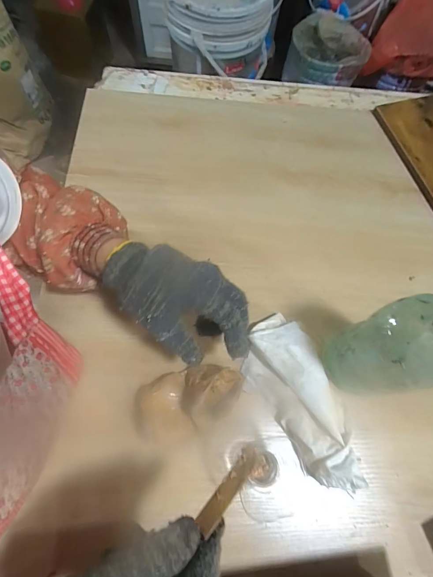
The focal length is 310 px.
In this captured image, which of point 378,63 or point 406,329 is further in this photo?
point 378,63

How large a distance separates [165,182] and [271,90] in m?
0.249

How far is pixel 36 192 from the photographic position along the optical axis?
29.6 cm

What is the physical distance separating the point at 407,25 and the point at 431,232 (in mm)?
893

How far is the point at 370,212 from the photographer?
44.5 centimetres

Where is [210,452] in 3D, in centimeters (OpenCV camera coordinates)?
(-0.6, 16.6, 30.9)

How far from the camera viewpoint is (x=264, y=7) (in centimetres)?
76.4

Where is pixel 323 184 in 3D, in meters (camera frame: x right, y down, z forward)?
(0.156, -0.150, 0.456)

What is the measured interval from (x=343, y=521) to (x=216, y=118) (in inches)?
21.81

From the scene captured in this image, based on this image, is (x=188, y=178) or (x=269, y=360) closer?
(x=269, y=360)

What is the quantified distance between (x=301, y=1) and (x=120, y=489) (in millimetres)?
1387

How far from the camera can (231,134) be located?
1.590 feet

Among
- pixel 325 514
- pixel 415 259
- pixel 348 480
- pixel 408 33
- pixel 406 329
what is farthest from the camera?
pixel 408 33

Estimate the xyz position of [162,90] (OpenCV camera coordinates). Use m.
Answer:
(-0.086, -0.316, 0.511)

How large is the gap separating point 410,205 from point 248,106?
0.964 ft

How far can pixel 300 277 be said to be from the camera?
408 millimetres

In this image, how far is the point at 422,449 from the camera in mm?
339

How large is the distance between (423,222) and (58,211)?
467mm

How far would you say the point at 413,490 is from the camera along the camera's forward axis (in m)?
0.324

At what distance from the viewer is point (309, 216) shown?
0.440 metres

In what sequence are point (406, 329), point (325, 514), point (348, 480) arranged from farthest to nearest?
1. point (325, 514)
2. point (348, 480)
3. point (406, 329)

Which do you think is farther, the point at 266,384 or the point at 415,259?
the point at 415,259

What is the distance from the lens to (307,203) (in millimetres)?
447
